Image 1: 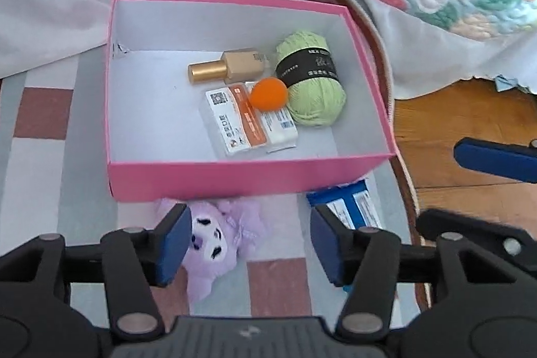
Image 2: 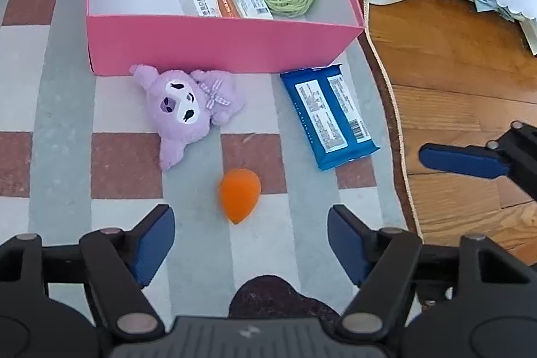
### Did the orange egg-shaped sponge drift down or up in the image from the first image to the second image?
down

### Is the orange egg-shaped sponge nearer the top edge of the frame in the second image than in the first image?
no

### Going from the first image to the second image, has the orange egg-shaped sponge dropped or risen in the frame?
dropped

